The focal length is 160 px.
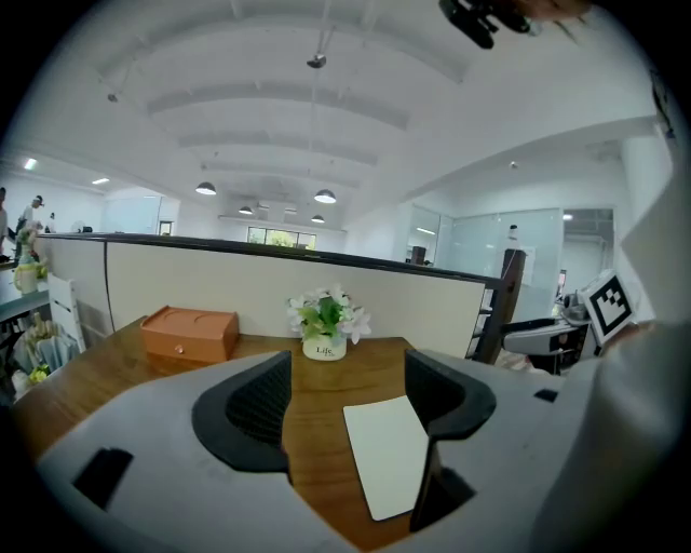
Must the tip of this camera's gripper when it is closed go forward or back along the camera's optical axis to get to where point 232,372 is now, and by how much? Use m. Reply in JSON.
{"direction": "back", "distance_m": 0.057}

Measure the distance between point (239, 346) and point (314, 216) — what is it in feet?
18.158

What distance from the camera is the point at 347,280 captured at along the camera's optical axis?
0.518 metres

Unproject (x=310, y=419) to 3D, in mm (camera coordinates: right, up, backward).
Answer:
(-69, -262, -226)

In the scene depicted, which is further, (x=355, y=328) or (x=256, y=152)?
(x=256, y=152)

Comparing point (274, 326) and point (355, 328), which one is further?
point (274, 326)

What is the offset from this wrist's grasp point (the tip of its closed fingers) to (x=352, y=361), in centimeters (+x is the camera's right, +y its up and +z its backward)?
(0.1, -19.6, -31.1)

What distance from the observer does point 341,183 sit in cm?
443.4

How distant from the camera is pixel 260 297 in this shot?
1.485 ft

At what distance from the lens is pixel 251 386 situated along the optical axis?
50 millimetres

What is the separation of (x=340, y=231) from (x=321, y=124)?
3468 millimetres

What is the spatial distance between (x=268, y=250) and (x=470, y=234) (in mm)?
3926

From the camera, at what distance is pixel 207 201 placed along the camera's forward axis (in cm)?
391.4

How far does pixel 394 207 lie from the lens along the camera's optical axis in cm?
317.2

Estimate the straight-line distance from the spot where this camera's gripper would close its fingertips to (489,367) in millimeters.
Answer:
80

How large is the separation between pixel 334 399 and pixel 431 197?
4.026 meters

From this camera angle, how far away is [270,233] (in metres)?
5.158

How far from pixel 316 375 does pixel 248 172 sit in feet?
17.459

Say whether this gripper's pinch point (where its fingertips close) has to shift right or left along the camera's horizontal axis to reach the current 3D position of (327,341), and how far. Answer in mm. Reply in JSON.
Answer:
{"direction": "left", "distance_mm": 64}

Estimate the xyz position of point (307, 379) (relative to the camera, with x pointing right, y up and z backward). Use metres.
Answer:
(-0.096, -0.245, -0.326)

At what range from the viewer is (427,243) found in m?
3.510

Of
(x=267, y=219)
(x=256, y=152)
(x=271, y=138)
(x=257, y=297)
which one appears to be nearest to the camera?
(x=257, y=297)

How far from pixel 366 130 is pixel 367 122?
0.191 m

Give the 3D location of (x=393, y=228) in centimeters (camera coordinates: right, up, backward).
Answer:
(90.0, 89.9, -317.6)

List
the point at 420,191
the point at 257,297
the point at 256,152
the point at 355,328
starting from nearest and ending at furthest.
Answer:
the point at 355,328
the point at 257,297
the point at 420,191
the point at 256,152

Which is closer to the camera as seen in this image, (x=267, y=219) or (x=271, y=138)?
(x=271, y=138)

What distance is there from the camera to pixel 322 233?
5.554m
